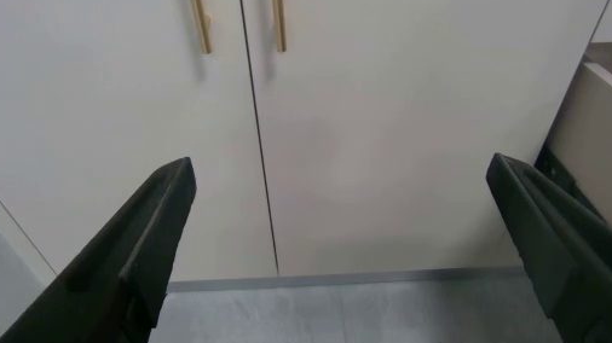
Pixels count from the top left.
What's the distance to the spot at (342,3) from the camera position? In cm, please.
41.8
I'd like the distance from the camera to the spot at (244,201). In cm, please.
59.4
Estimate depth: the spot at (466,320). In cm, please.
75.5
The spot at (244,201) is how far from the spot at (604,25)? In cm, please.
50.5
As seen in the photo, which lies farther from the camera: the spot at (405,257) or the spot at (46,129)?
spot at (405,257)
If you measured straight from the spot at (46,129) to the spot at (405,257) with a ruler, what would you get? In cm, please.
58.8
